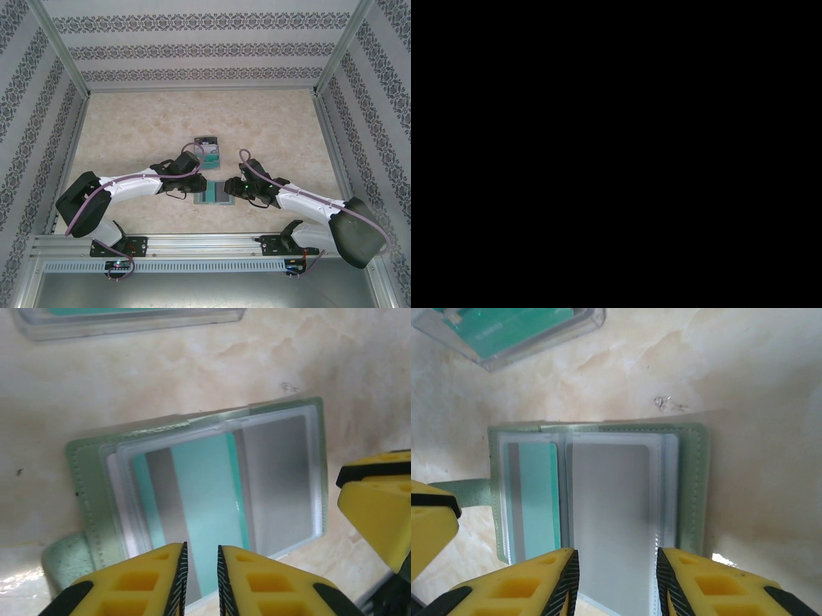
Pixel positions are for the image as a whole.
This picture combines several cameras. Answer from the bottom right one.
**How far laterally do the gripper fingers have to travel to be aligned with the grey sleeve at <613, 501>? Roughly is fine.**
Left by 2 mm

